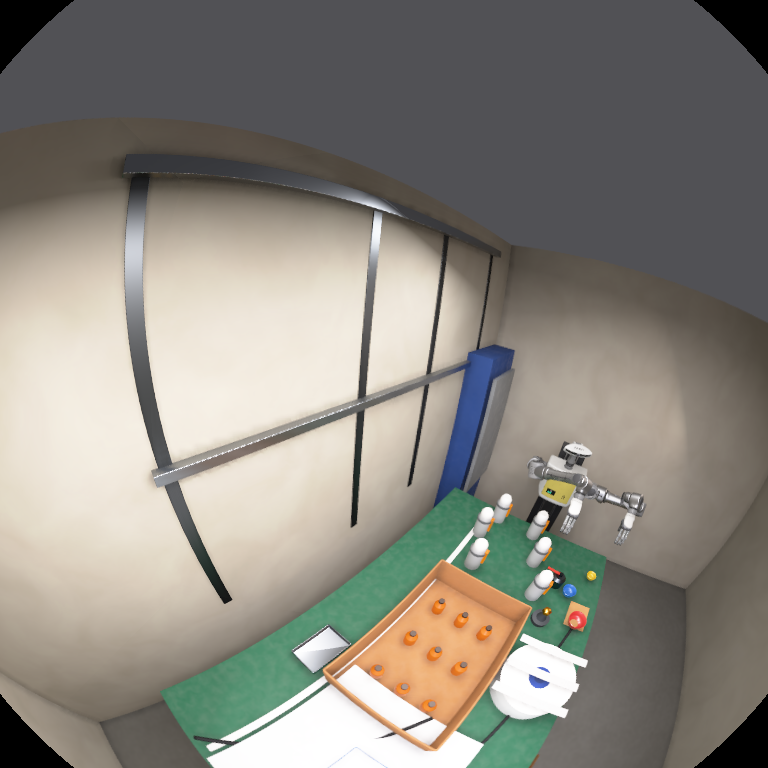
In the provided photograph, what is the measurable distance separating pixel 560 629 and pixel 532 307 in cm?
231.0

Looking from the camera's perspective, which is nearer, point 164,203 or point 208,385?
point 164,203

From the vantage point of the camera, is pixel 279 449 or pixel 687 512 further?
pixel 687 512

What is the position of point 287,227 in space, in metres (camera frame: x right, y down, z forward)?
(-0.293, -0.476, 0.787)

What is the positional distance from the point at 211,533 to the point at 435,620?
1058 mm

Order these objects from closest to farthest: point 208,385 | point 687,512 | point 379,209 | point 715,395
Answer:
point 208,385 < point 379,209 < point 715,395 < point 687,512

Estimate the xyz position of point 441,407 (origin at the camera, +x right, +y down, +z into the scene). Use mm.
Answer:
(394, 161, 2009)

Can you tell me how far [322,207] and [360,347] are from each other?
575 millimetres

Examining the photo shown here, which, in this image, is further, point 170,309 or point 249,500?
point 249,500

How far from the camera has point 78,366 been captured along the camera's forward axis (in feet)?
1.45

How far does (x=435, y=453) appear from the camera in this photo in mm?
2197

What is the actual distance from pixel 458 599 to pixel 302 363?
1.33 metres

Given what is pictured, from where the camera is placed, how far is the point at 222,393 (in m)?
0.80

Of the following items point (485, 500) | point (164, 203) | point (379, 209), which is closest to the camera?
point (164, 203)

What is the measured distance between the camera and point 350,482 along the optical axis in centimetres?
145.5

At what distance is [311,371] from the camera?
1.05 meters

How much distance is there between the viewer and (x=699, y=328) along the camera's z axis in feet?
4.26

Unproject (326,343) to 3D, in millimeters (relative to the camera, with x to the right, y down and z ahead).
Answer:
(-210, -148, 1066)

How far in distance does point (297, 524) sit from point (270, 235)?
3.906 ft

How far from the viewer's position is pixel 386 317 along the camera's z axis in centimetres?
127.7

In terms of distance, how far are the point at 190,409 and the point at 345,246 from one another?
0.75m

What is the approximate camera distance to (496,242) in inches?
76.99

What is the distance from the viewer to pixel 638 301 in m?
1.62
